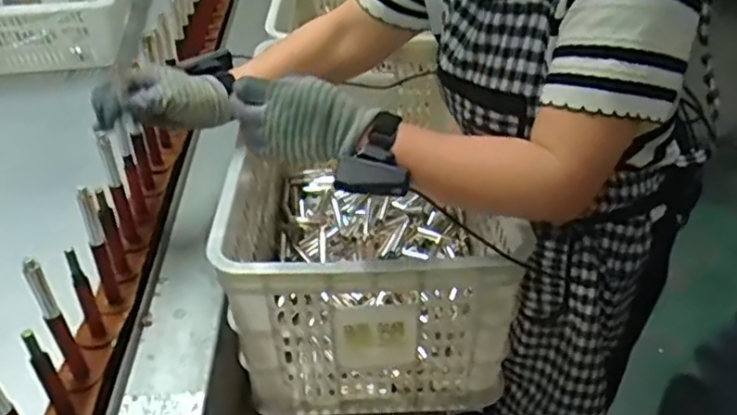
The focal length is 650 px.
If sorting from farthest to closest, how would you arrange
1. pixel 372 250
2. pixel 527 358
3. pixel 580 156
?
pixel 372 250
pixel 527 358
pixel 580 156

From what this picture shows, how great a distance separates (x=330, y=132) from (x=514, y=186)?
19.4cm

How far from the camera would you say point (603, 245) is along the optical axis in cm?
82.1

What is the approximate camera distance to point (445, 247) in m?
1.00

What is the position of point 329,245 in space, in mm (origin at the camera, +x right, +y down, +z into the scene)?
(-63, 62, 1054)

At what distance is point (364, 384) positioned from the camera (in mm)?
843

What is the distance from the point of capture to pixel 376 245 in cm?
106.2

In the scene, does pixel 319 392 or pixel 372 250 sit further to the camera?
pixel 372 250

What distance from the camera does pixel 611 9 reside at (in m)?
0.57

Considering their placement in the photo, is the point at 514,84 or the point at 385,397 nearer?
the point at 514,84

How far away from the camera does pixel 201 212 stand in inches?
35.80

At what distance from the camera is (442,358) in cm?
80.6

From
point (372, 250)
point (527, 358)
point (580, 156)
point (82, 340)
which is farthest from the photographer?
point (372, 250)

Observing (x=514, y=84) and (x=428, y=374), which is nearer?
(x=514, y=84)

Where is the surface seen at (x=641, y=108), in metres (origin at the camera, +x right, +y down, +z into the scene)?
(0.260, -0.094, 0.615)

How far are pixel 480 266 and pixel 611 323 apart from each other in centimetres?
30.1

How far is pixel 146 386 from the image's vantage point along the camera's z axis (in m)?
0.71

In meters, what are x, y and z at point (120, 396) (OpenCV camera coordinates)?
(-0.263, 0.201, 0.695)

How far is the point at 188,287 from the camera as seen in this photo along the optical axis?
0.81m

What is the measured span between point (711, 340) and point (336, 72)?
0.78 metres

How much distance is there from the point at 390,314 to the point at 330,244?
0.33 meters

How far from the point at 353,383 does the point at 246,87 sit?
0.42 m

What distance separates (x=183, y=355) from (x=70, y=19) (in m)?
0.78
